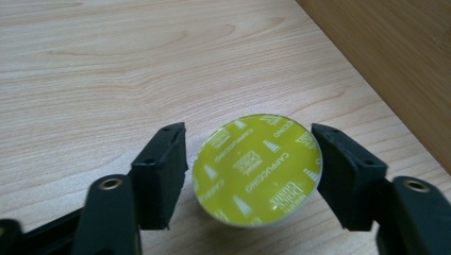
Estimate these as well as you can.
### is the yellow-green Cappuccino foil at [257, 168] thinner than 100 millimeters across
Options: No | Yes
Yes

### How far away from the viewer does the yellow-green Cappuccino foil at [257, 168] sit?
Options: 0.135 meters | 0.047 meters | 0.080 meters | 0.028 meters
0.080 meters

